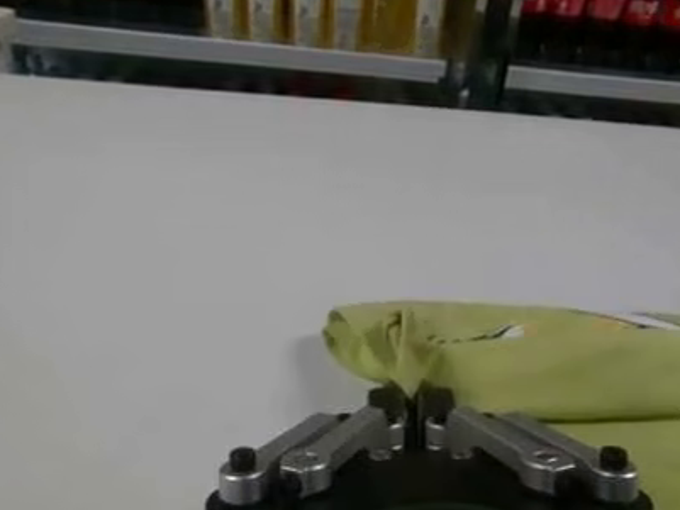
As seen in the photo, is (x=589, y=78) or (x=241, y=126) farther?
(x=589, y=78)

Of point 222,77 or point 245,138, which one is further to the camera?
point 222,77

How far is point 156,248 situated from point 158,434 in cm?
13.0

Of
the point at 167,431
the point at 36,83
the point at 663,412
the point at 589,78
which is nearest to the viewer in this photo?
the point at 167,431

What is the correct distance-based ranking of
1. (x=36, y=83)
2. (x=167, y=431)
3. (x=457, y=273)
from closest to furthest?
(x=167, y=431)
(x=457, y=273)
(x=36, y=83)

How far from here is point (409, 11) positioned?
0.992 meters

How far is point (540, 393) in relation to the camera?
0.250 meters

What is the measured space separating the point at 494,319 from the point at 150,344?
16.4 cm

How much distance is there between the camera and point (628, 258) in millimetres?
349

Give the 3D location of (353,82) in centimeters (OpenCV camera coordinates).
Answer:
(3.1, -36.5, 119.1)

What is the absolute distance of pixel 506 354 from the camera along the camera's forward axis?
0.852 ft

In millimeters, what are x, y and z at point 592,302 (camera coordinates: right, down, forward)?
(142, 27, 304)

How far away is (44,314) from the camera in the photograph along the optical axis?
10.41 inches

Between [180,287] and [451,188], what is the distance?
0.212 m

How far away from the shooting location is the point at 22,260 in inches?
11.73

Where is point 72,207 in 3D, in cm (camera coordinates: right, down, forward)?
(-16.0, -2.8, 34.5)

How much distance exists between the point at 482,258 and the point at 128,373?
20.5 centimetres

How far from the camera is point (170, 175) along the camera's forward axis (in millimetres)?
388

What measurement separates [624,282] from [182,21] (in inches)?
35.52

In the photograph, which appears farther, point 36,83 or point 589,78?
point 589,78

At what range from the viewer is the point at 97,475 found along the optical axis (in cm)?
19.7

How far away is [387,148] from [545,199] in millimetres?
133

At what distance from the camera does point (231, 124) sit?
0.472m
